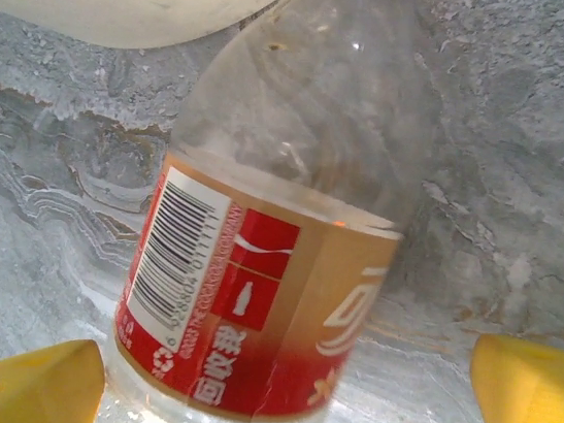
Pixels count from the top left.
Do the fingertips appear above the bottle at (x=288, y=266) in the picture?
No.

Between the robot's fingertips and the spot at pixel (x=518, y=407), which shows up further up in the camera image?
The robot's fingertips are further up in the camera image.

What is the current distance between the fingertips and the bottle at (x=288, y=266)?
2.9 cm from the fingertips.

